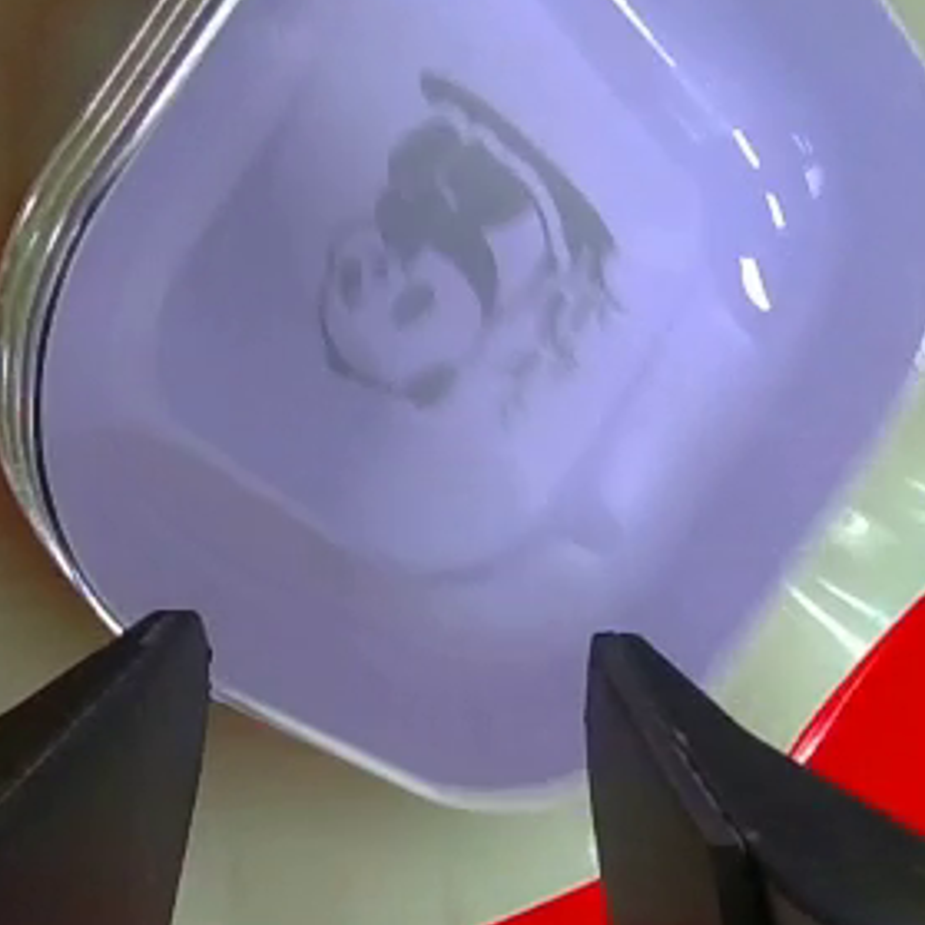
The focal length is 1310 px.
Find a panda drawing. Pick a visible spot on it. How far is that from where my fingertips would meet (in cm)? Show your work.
Where the fingertips would meet: at (387, 648), depth ≈ 14.9 cm
Panda drawing: at (475, 273), depth ≈ 22.4 cm
Ahead = object depth - fingertip depth = 22.4 - 14.9 = 7.5 cm
Right of the fingertips ≈ 1.2 cm
Down from the fingertips ≈ -5.6 cm
Total distance = √(ahead² + right² + down²) = √(7.5² + 1.2² + (-5.6)²) = 9.4 cm
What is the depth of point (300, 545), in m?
0.22
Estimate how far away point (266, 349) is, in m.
0.21
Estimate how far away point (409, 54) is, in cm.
20.0
